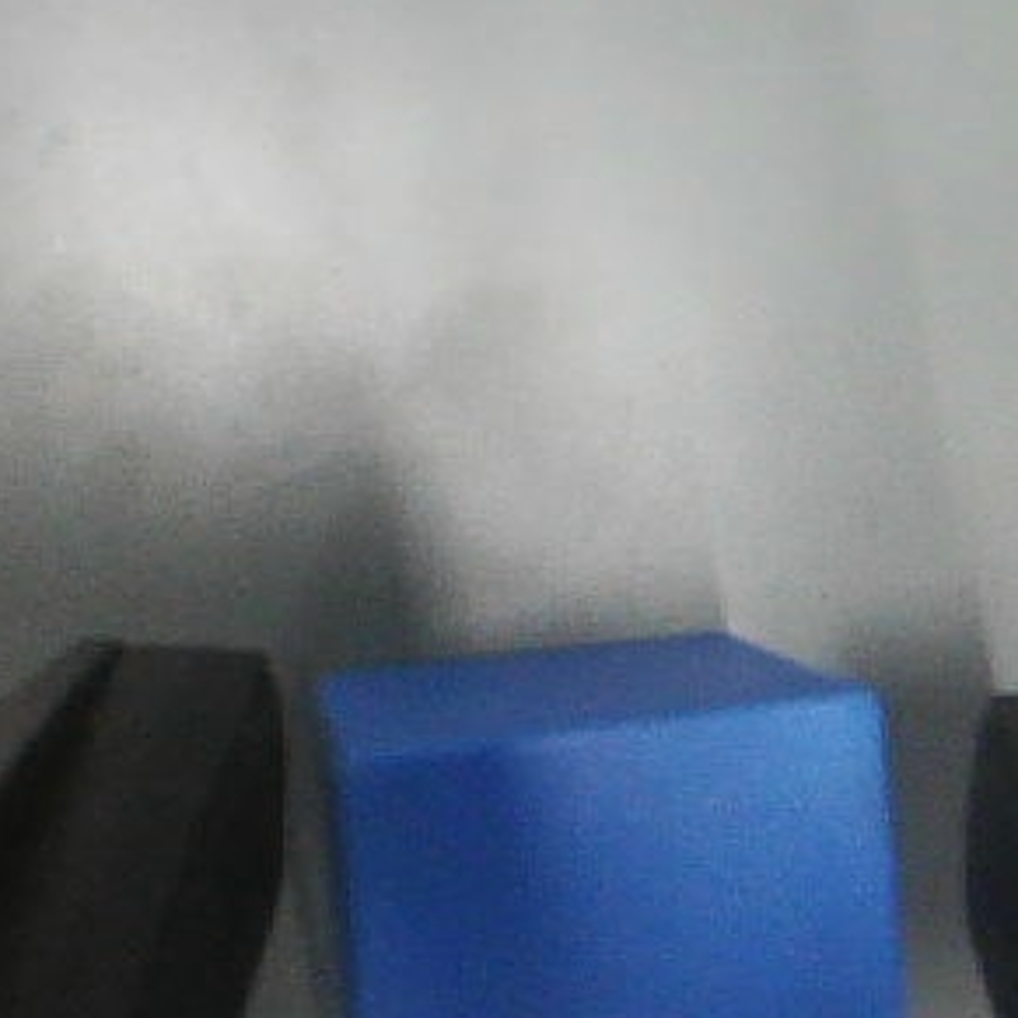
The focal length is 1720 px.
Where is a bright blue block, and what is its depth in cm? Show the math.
Position in the image: (620, 851)
Opposite edges: (347, 984), (898, 946)
Apparent span = √((898 - 347)² + (984 - 946)²) = 552 px
True span ≈ 3.6 cm
Distance from the camera = focal length × true span / apparent span = 1720 × 3.6 / 552 = 11.2 cm
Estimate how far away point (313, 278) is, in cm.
14.8
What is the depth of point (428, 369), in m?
0.150
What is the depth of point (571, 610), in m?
0.153
